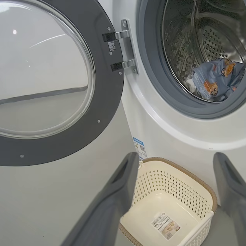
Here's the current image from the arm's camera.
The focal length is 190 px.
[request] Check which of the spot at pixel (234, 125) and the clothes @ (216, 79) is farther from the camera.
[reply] clothes @ (216, 79)
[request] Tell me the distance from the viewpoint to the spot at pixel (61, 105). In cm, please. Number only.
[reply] 48.9
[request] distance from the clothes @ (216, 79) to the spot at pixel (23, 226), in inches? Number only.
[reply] 28.9
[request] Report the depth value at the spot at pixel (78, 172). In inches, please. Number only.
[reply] 32.5
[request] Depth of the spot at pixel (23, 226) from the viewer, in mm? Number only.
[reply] 665
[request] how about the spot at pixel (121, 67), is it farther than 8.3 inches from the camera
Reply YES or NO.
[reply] YES.
